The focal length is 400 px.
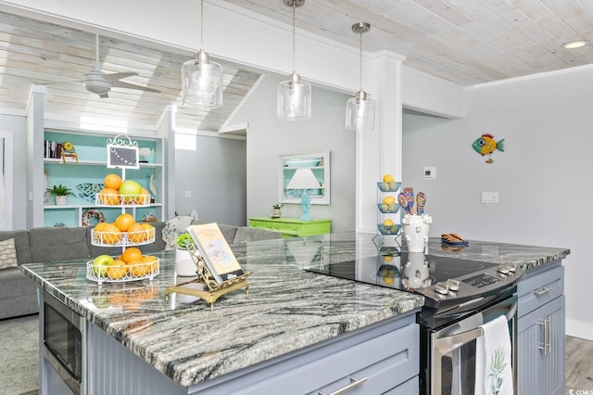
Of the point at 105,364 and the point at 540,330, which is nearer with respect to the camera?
the point at 105,364

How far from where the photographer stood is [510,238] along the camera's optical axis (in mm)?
4066

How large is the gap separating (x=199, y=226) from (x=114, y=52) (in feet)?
13.6

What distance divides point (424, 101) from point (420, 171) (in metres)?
1.07

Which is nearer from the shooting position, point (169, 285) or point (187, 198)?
point (169, 285)

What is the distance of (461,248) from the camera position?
2359mm

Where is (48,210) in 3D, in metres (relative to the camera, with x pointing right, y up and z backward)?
(-3.47, -0.18, -5.63)

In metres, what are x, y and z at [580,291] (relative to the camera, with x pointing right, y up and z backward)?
(2.60, -0.86, -3.68)

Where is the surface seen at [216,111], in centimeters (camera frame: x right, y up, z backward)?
(-132, 141, -662)

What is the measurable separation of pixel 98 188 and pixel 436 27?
5334 millimetres

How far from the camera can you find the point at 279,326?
1004 millimetres

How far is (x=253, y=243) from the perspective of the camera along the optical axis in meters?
2.54

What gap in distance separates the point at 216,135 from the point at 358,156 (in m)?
4.26

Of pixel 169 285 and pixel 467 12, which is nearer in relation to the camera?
pixel 169 285

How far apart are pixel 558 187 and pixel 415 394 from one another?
10.8 ft

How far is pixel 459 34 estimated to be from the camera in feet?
9.45

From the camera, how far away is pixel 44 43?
13.8ft

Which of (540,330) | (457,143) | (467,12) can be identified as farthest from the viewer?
(457,143)

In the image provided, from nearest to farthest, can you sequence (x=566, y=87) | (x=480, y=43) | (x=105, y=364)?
1. (x=105, y=364)
2. (x=480, y=43)
3. (x=566, y=87)

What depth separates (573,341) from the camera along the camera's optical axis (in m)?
3.53

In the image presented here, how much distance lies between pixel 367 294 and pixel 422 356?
284mm

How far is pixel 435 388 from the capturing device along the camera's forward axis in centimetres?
131

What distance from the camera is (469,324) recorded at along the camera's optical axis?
4.74ft
